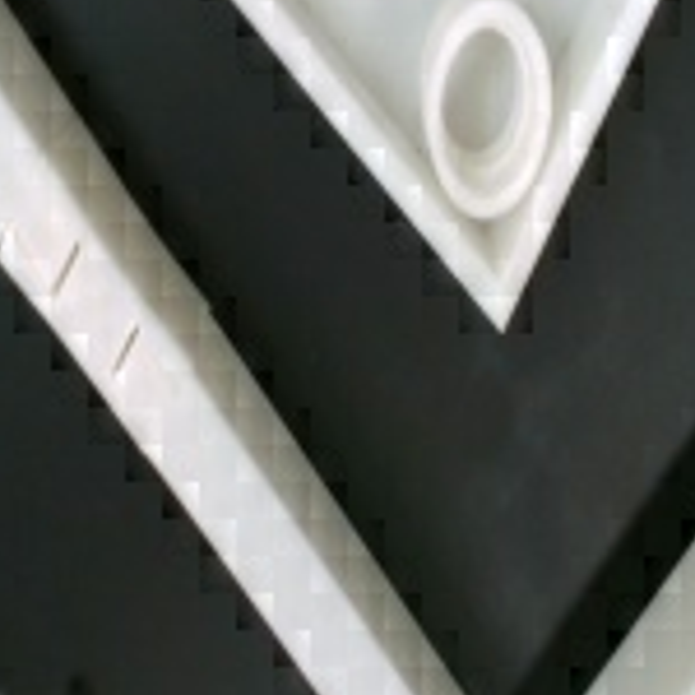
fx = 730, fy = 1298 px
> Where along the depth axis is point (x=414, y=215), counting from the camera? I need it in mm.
That's 194 millimetres.
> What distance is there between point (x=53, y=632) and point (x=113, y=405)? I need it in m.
The distance is about 0.075 metres.
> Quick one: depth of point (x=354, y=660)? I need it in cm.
The depth is 22.5 centimetres.
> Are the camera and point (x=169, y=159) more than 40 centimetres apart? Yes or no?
no
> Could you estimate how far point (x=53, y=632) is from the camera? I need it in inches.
10.0 inches.
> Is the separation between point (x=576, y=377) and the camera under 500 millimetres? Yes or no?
yes
